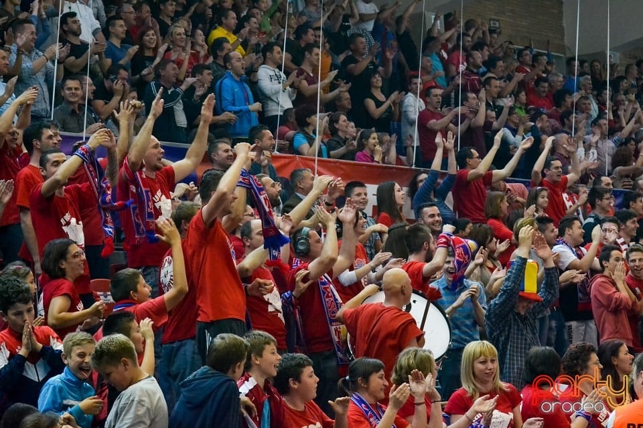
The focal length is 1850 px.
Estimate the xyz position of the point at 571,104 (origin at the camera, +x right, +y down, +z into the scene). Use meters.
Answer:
(3.70, -1.62, 27.34)

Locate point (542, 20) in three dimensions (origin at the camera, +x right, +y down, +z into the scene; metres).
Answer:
(3.87, -3.40, 32.43)

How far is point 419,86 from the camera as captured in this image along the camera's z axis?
2334cm

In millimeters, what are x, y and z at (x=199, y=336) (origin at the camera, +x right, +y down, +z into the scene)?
(-716, 720, 10839)

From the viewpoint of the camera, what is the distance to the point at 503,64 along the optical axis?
27011mm

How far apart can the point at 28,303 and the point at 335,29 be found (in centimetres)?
1446

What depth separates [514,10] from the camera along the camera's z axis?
105ft

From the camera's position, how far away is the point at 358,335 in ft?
37.8

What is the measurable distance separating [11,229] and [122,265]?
3.04 ft

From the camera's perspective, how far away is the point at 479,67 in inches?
1041

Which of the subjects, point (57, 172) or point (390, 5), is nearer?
point (57, 172)

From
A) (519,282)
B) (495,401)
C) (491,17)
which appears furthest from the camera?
(491,17)

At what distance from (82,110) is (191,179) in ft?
4.26

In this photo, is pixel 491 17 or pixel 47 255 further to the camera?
pixel 491 17

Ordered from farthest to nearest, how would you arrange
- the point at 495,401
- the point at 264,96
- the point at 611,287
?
the point at 264,96
the point at 611,287
the point at 495,401

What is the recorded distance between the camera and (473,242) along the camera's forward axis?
15.2 meters

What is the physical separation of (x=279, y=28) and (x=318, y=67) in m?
0.87

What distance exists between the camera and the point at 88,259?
45.3ft

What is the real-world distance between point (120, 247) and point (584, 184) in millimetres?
9292

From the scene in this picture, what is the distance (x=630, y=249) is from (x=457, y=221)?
1.60m

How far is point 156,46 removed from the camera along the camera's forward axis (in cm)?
1957

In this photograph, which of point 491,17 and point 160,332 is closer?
point 160,332

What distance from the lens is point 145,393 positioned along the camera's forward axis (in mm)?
8844
